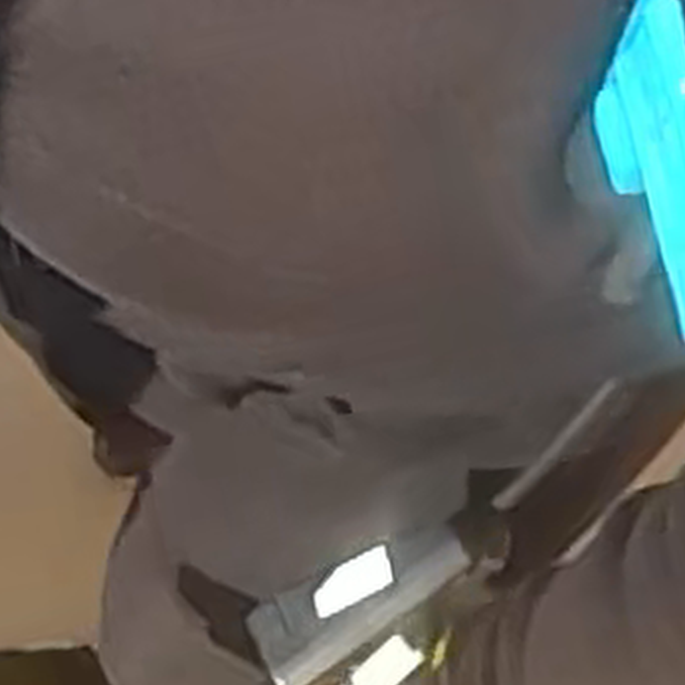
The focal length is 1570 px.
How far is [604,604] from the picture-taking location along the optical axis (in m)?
0.374

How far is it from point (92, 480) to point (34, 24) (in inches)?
43.64

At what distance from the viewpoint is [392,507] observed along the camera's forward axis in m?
0.494

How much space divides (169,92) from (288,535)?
12.98 inches

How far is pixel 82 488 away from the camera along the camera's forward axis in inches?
51.14

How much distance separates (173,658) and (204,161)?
0.677 m

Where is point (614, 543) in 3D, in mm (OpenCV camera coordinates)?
(63, 47, 375)

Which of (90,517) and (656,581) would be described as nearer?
(656,581)

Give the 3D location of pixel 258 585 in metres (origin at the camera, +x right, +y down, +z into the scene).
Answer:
(-0.032, 0.090, 0.584)

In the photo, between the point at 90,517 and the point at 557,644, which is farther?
the point at 90,517

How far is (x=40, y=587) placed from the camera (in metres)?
1.266

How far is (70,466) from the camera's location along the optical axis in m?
1.304

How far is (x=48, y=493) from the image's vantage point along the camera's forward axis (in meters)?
1.293

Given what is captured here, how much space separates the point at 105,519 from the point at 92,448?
0.198 ft

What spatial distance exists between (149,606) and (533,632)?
51.3cm

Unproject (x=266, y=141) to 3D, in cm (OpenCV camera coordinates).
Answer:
(-1.0, -2.7, 21.1)

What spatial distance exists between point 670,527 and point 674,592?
0.048 ft

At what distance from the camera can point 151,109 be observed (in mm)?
220

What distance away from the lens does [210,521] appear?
56.0 centimetres

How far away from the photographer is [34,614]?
1.253 meters
